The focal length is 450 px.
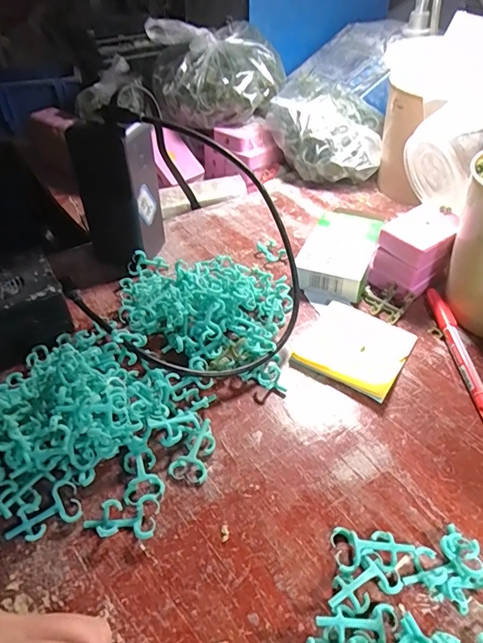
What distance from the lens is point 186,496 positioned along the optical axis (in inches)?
10.56

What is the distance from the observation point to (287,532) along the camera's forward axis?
0.830ft

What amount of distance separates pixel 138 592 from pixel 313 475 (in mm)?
116

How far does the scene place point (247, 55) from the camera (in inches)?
20.71

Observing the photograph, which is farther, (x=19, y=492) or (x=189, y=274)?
(x=189, y=274)

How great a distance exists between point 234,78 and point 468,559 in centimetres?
51.0

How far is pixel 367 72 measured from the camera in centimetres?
58.8

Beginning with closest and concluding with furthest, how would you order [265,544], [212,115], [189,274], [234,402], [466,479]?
[265,544] < [466,479] < [234,402] < [189,274] < [212,115]

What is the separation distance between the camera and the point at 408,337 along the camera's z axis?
14.25 inches

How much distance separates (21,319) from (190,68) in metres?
0.376

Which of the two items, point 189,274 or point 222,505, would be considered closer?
point 222,505

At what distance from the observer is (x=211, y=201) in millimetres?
523

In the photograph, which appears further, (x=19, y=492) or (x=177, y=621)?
(x=19, y=492)

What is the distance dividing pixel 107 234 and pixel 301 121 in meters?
0.257

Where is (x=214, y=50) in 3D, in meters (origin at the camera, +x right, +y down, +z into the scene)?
(-0.031, -0.316, 0.527)

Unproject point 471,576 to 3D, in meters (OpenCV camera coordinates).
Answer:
(0.116, 0.128, 0.227)

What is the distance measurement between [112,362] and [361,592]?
7.93 inches

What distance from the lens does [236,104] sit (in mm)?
529

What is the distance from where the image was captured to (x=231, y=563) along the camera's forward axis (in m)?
0.241

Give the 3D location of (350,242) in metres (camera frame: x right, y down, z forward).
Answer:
(0.099, -0.072, 0.411)

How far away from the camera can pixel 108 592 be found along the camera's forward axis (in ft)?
0.758

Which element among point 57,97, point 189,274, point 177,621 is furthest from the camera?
point 57,97

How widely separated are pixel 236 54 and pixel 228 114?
6.4cm
